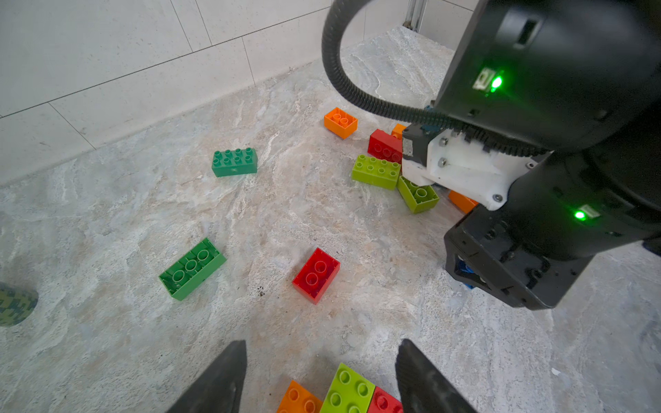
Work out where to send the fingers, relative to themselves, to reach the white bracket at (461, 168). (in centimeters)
Right: 10.2 centimetres, up: 4.2 centimetres and forward: 10.1 centimetres
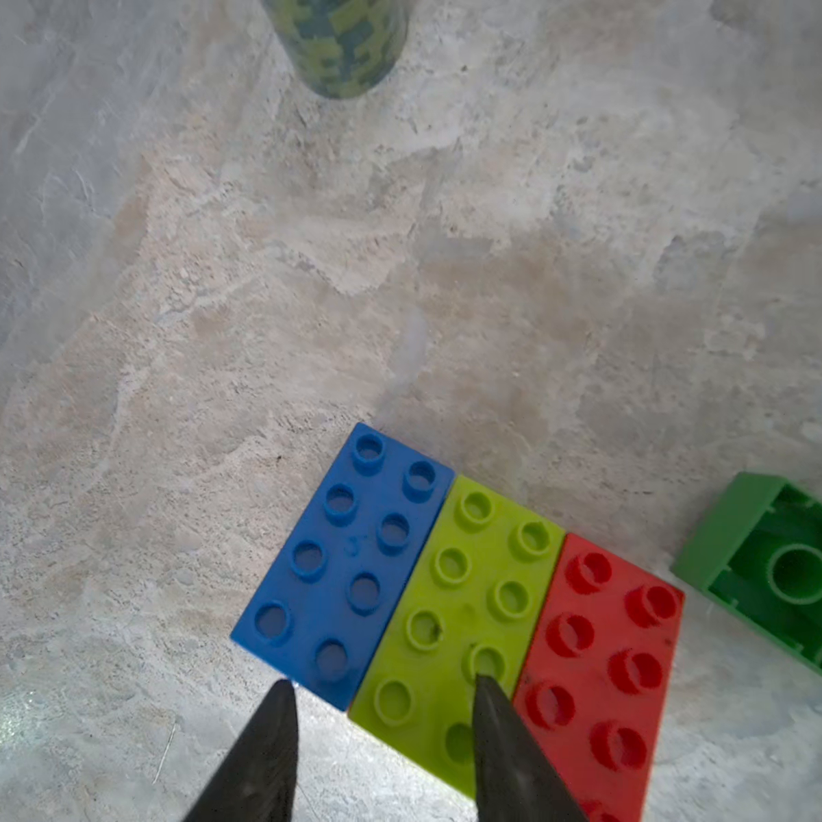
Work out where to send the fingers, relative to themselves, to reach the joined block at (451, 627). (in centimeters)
Right: 1.6 centimetres, up: 0.2 centimetres and forward: 1.5 centimetres
